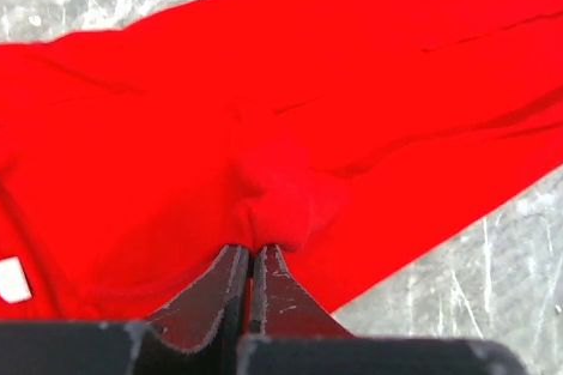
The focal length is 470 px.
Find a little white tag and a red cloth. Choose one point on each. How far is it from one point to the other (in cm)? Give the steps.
Little white tag: pixel (6, 272), depth ≈ 28.4 cm
Red cloth: pixel (339, 108), depth ≈ 38.4 cm
Gap across the image ≈ 24.6 cm
Depth gap = 38.4 - 28.4 = 10.0 cm
Straight-line distance = √(gap across the image² + depth gap²) = √(24.6² + 10.0²) = 26.6 cm
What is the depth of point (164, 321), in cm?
8.0
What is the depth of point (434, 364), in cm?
3.2
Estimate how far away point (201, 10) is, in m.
0.353
